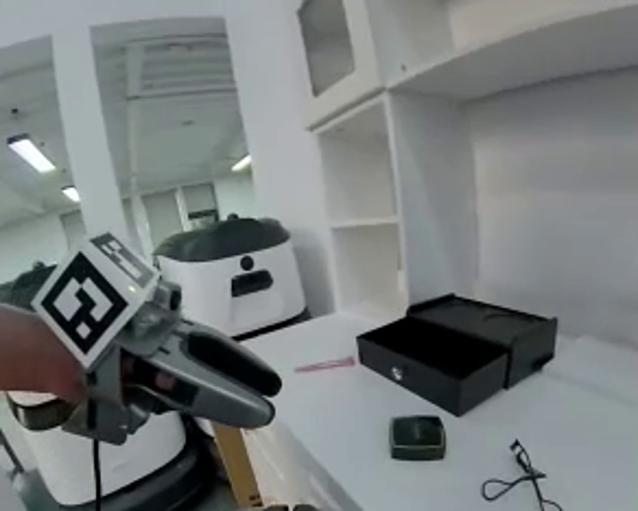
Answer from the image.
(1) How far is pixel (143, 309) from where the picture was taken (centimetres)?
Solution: ~22.0 cm
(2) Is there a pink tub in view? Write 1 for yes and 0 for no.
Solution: 0
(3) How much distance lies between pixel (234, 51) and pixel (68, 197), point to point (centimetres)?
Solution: ~345.3 cm
